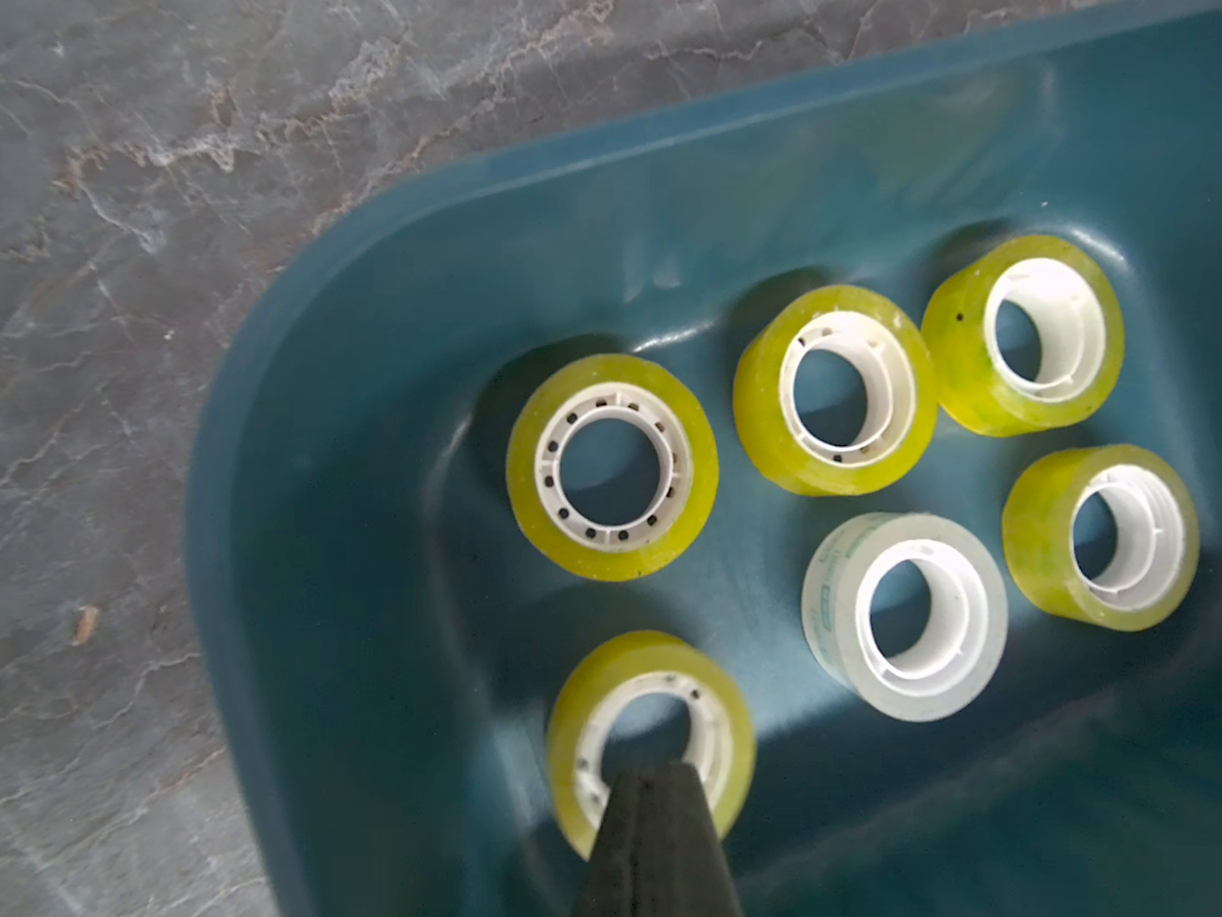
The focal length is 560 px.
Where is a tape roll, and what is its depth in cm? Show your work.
Pixel: (921, 683)
Endpoints: (802, 617), (1007, 617)
Size in pixels = 1007 - 802 = 205 px
Physical size ≈ 5.0 cm
Distance = focal length * physical size / size in pixels = 560 * 5.0 / 205 = 13.7 cm
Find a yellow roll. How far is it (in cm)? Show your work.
Pixel: (1038, 273)
Endpoints: (1002, 244), (1049, 428)
Size in pixels = sqrt((1049 - 1002)^2 + (428 - 244)^2) = 190 px
Physical size ≈ 4.7 cm
Distance = focal length * physical size / size in pixels = 560 * 4.7 / 190 = 13.9 cm
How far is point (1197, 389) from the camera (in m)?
0.165
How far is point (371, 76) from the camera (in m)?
0.142
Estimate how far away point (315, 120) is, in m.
0.139
